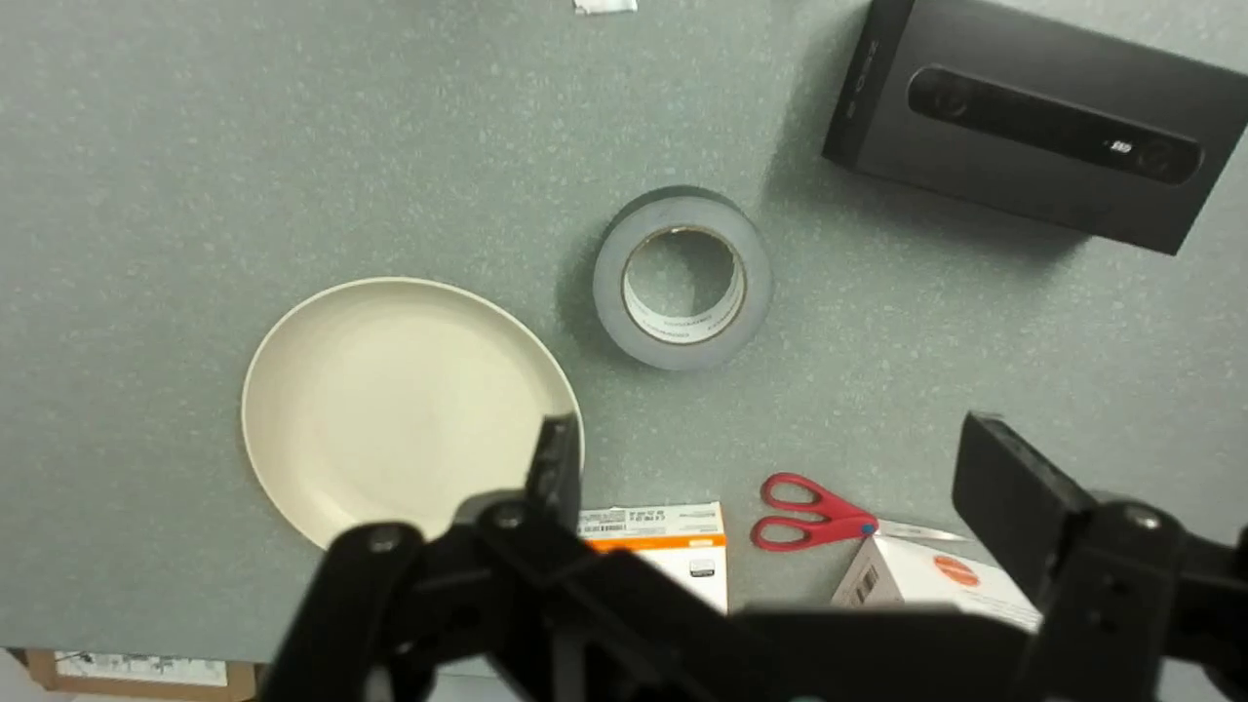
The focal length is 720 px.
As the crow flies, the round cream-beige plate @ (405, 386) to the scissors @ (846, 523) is 35.9 cm.
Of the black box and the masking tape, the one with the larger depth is the masking tape.
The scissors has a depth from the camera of 56.6 cm.
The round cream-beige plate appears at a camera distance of 54.0 cm.
